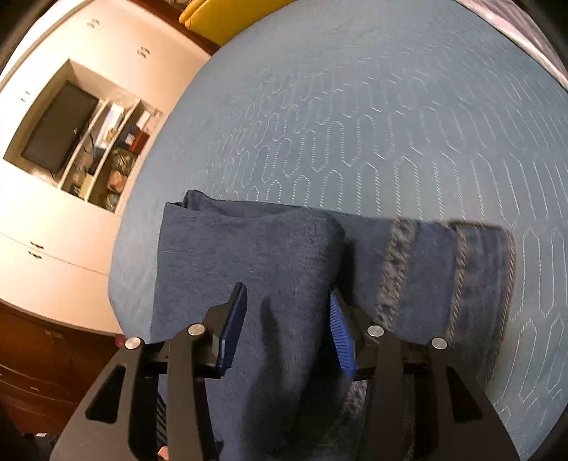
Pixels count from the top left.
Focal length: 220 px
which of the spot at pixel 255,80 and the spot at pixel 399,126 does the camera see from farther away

The spot at pixel 255,80.

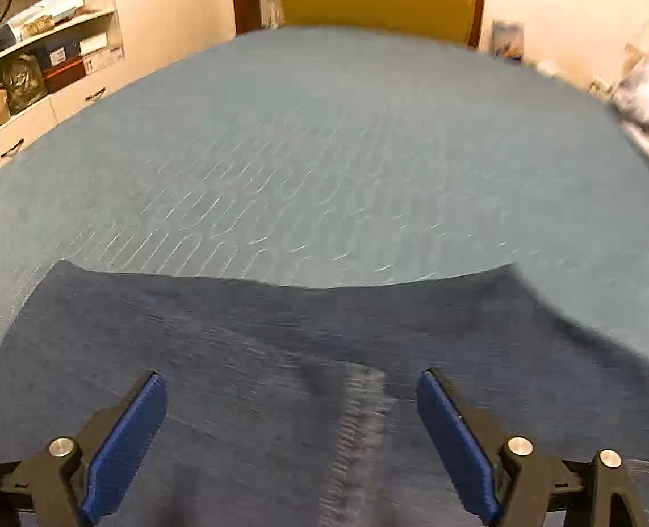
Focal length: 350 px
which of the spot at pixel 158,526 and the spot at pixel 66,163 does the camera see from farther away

The spot at pixel 66,163.

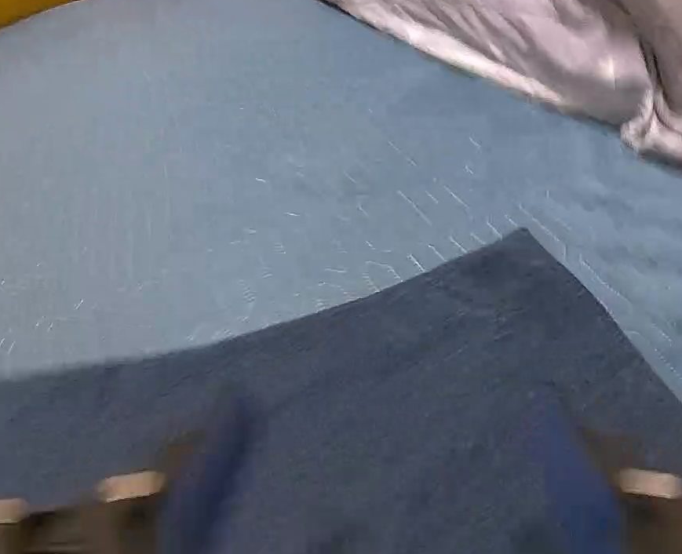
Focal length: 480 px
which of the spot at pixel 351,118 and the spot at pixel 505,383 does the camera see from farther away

The spot at pixel 351,118.

